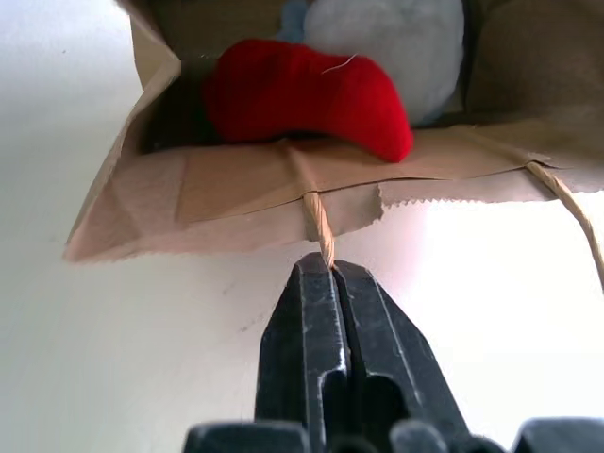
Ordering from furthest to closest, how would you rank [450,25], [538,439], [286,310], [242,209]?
1. [450,25]
2. [242,209]
3. [286,310]
4. [538,439]

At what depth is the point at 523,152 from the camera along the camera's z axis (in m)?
0.125

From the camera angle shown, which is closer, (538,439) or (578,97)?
(538,439)

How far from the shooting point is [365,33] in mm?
142

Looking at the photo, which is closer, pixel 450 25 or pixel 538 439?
pixel 538 439

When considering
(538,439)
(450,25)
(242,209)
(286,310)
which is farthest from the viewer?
(450,25)

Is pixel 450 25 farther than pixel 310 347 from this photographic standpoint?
Yes

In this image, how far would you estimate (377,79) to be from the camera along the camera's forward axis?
0.125m

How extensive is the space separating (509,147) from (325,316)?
10.3 cm

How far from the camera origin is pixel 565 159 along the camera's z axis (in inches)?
4.75

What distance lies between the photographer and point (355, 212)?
0.360ft

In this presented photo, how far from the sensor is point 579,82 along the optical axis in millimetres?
139

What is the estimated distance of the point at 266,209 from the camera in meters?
0.105

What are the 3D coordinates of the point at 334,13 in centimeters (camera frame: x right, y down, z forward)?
(1.4, -8.2, 14.1)

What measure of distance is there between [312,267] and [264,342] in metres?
0.022

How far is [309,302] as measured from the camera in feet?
0.230

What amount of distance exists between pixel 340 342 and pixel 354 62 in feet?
0.329

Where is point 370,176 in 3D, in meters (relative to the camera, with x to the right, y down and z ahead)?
(0.023, -0.016, 0.117)

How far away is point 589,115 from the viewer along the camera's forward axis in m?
0.136

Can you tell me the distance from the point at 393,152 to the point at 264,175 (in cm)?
4.4

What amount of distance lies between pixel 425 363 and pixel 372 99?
0.090 m

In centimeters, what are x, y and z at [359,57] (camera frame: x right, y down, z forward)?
(2.2, -6.0, 13.1)
